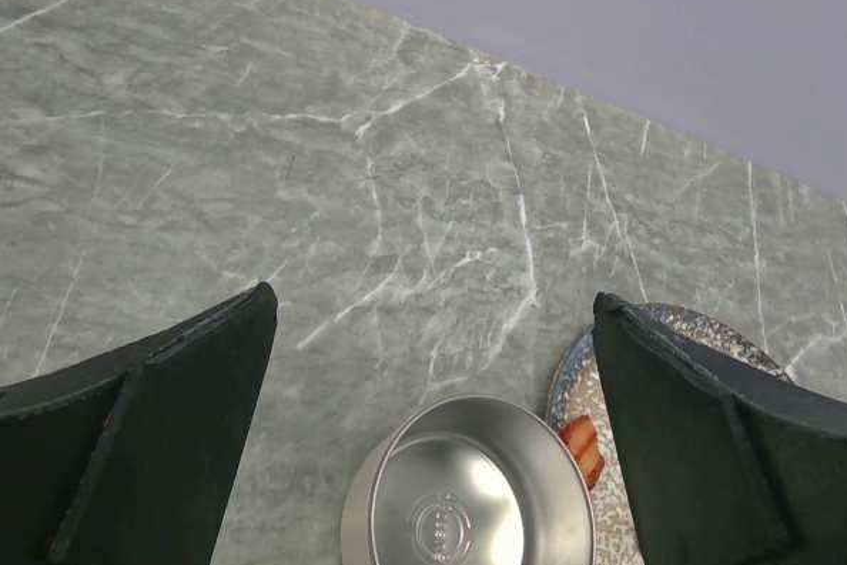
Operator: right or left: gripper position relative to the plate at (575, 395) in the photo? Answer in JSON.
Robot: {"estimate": "left"}
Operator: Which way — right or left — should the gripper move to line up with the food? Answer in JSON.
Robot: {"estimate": "right"}
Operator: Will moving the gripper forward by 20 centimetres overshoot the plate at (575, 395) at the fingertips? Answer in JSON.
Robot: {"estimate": true}
